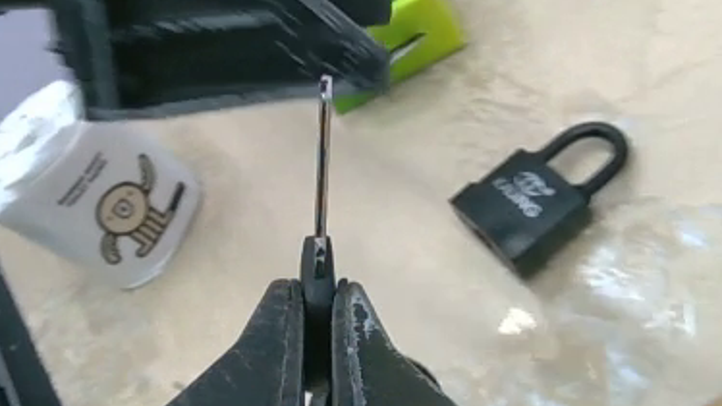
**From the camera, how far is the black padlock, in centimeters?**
36.6 centimetres.

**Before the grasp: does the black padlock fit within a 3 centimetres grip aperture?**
No.

